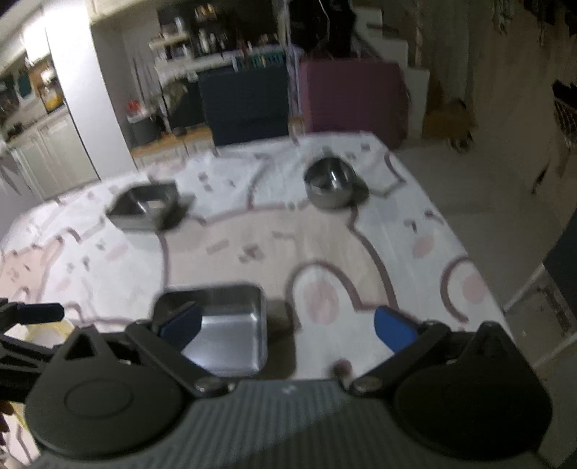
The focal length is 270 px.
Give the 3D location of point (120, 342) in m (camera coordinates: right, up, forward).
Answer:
(-0.056, -0.033, 0.073)

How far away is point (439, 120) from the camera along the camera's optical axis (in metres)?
2.076

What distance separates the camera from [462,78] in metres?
1.991

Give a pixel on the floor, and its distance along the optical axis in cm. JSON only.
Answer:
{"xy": [487, 202], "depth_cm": 153.5}

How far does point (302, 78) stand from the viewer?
1585mm

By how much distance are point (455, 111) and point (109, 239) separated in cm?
303.5

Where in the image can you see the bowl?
(330, 186)

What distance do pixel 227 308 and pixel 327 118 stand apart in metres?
1.769

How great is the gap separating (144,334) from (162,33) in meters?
2.300

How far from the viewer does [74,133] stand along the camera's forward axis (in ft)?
5.409

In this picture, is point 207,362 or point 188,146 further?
point 188,146

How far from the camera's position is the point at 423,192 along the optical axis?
0.441 metres

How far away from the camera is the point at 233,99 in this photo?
3.417ft

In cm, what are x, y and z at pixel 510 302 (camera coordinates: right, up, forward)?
(114.0, -29.9, 100.7)

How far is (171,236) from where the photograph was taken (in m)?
0.426

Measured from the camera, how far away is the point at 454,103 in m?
2.259

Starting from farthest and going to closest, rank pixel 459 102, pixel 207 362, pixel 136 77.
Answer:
pixel 459 102 → pixel 136 77 → pixel 207 362

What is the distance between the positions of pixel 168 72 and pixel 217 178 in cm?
178.4

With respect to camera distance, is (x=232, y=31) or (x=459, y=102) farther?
(x=459, y=102)
